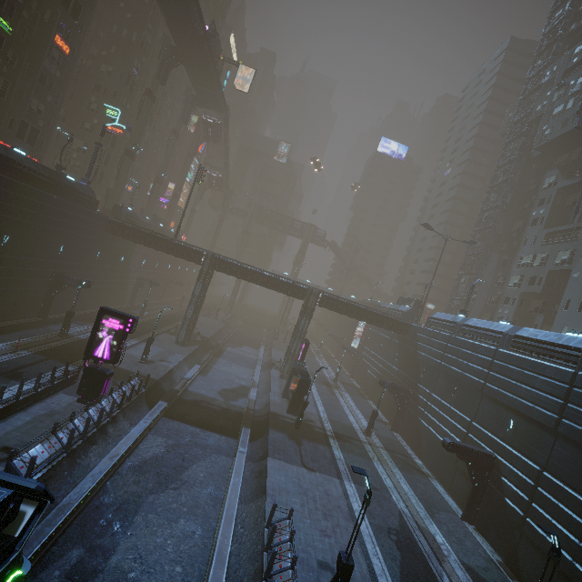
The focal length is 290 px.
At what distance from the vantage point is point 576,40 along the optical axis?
45750 millimetres

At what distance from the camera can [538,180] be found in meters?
43.6

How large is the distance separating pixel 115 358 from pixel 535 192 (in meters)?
57.1

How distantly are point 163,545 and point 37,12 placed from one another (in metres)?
48.3

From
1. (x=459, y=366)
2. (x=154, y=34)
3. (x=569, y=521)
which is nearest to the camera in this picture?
(x=569, y=521)

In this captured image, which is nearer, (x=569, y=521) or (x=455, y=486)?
(x=569, y=521)

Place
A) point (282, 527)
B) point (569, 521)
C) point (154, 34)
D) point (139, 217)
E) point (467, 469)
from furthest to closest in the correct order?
1. point (154, 34)
2. point (139, 217)
3. point (467, 469)
4. point (569, 521)
5. point (282, 527)

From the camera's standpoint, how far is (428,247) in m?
70.6

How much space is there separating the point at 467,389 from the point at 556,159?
131 ft

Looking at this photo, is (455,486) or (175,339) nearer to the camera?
(455,486)

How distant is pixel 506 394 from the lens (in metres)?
20.4

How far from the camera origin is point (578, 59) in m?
39.9

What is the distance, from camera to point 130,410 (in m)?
19.9

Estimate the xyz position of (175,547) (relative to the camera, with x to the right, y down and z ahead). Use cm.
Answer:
(-493, 1100, 1246)

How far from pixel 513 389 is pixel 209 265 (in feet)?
102

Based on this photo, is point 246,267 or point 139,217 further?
point 139,217

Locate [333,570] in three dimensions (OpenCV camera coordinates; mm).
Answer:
(1846, 12207, 12703)

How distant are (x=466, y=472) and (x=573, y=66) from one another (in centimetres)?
5570

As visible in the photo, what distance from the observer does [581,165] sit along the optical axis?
3750cm

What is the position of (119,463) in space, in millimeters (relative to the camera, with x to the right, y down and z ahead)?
(-9218, 9267, 15648)

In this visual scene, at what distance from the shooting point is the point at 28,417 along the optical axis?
1539 centimetres

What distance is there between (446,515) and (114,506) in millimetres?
20372

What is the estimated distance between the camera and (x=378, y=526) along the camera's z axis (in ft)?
53.9
